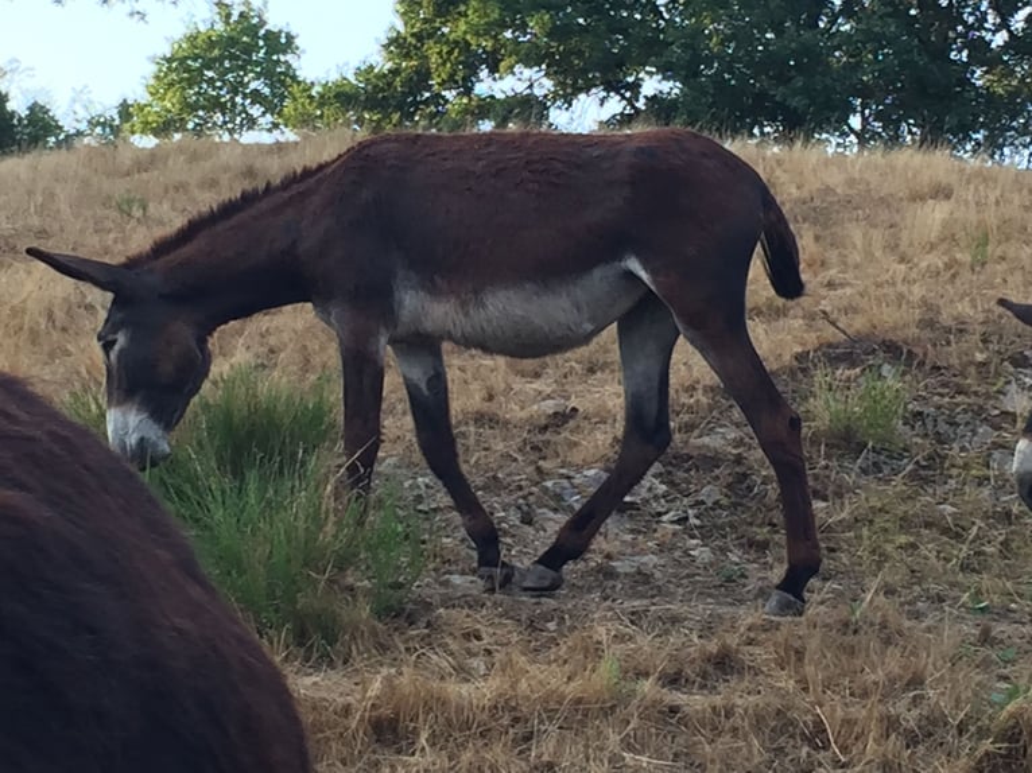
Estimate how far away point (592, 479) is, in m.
6.66
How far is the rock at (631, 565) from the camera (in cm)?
573.4
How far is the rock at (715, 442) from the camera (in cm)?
707.4
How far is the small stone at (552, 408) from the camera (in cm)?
754.7
